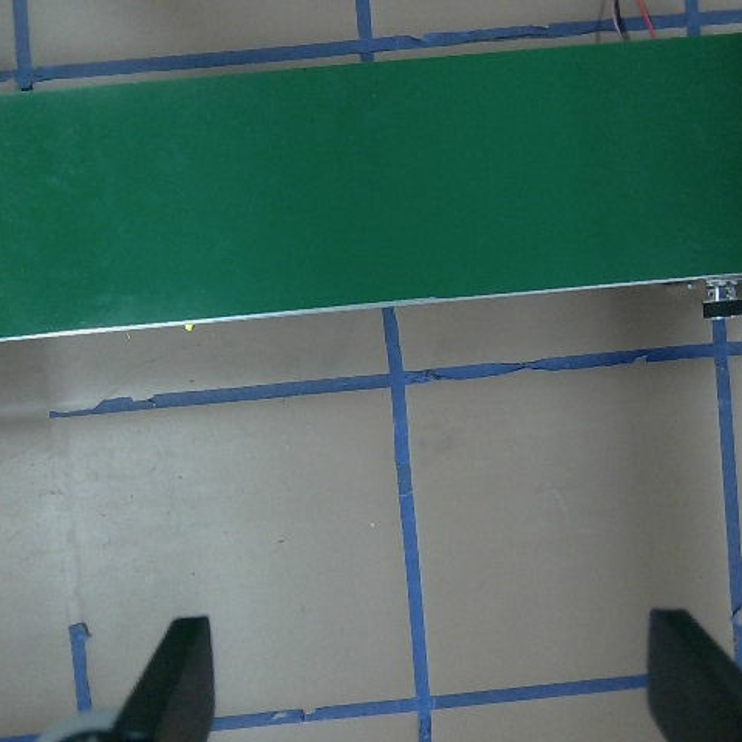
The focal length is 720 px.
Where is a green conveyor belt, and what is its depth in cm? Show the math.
Location: (39, 212)
Endpoints: (357, 65), (377, 302)
Apparent size = sqrt((377 - 357)**2 + (302 - 65)**2) = 238 px
Actual size ~ 14.7 cm
Distance from the camera = focal length * actual size / apparent size = 720 * 14.7 / 238 = 44.5 cm
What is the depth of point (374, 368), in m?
0.52
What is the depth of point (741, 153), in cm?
44.9
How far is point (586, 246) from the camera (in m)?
0.45
